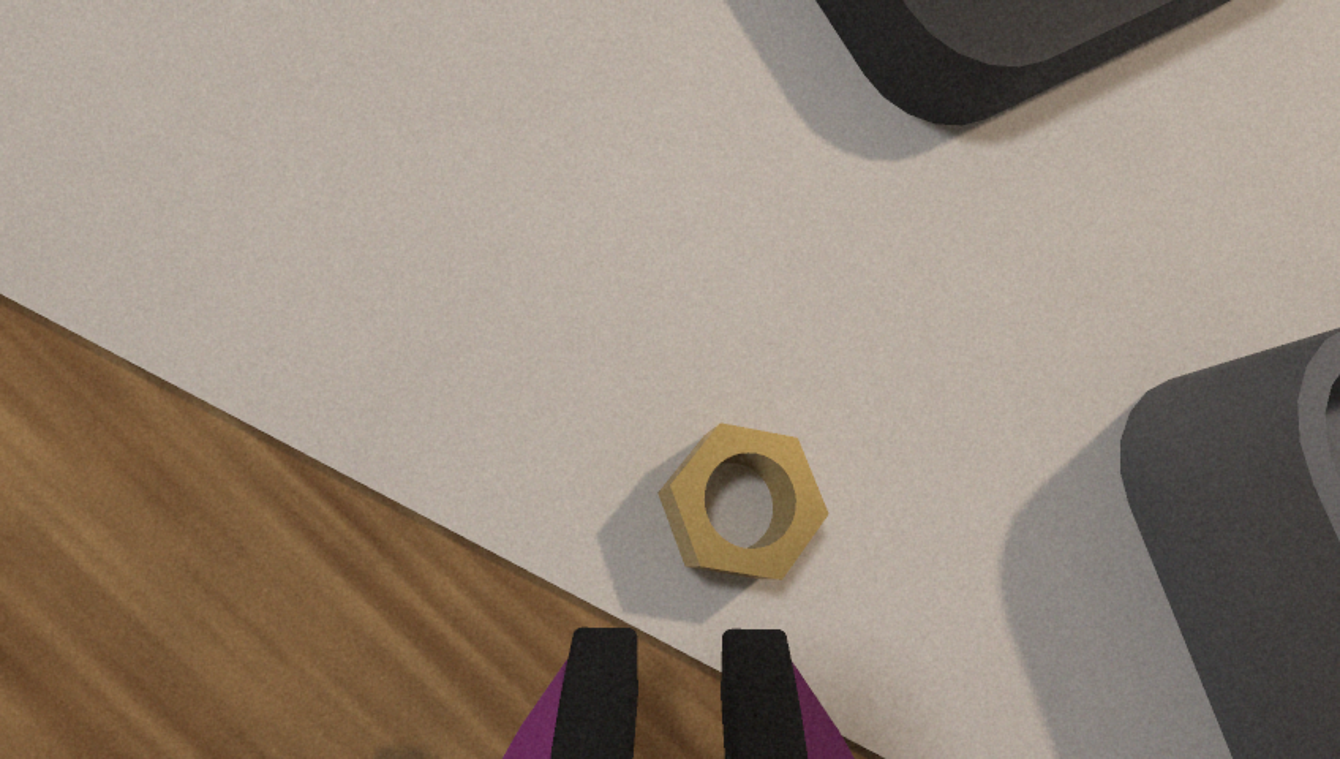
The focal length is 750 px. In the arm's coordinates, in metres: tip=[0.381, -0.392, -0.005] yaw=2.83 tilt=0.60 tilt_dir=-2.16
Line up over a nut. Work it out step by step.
Nut: at (782, 486)
Where the gripper would land if lowered straight down: (645, 642)
Offset right in the image ~ 0.023 m
Offset up in the image ~ 0.029 m
Image right, in the arm's axes = (cos(yaw), sin(yaw)) = (cos(2.83), sin(2.83)) = (-0.952, 0.307)
Image up, in the arm's axes = (-sin(yaw), cos(yaw)) = (-0.307, -0.952)
Move = offset right * image right + offset up * image up = 0.023 * (-0.952, 0.307) + 0.029 * (-0.307, -0.952) = (-0.031, -0.021) m
New position = tip + move = (0.381, -0.392) + (-0.031, -0.021) = (0.350, -0.413) m
Distance to move = sqrt((-0.031)**2 + (-0.021)**2) = 0.037 m
Lined up already (within 0.02 m)? 0.037 >= 0.02, so no
